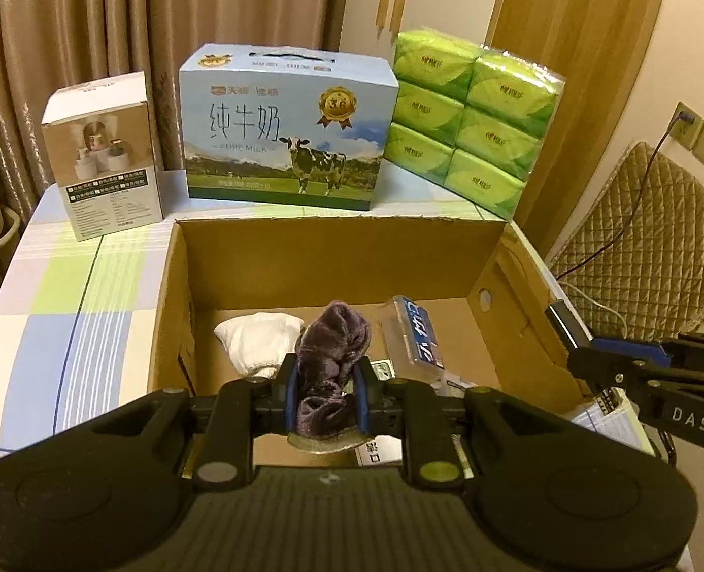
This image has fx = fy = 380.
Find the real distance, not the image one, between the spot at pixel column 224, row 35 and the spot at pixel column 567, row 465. 54.2 inches.
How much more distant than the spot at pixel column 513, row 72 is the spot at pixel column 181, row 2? 17.5 inches.
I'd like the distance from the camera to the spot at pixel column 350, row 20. 40.5 inches.
